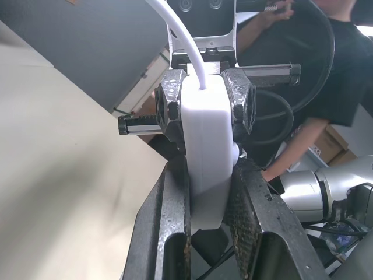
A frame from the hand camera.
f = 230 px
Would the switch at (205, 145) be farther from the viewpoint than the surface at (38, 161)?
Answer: no
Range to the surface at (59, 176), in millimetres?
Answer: about 291 millimetres
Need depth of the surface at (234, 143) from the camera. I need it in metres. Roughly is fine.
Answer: about 0.08 metres
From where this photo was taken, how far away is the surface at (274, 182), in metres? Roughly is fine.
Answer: about 0.31 metres
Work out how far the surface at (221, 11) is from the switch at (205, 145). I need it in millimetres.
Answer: about 112 millimetres
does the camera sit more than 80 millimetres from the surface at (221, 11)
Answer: yes
